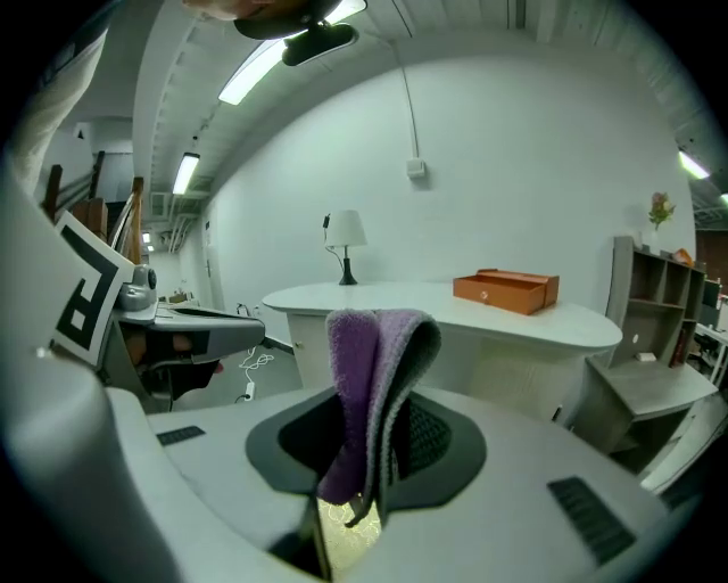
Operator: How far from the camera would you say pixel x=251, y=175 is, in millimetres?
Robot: From where the picture was taken, pixel x=251, y=175 is about 1474 mm away.
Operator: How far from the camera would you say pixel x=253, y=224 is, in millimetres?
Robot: From where the picture was taken, pixel x=253, y=224 is about 1574 mm away.
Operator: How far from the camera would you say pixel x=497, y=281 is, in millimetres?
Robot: From where the picture was taken, pixel x=497, y=281 is about 477 mm away.
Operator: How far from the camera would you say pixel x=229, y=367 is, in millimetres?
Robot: From where the picture was taken, pixel x=229, y=367 is about 1311 mm away.
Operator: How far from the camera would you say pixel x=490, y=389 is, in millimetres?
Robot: From where the picture was taken, pixel x=490, y=389 is about 369 mm away.
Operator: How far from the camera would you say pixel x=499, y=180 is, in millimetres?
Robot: From where the picture was taken, pixel x=499, y=180 is about 596 mm away.
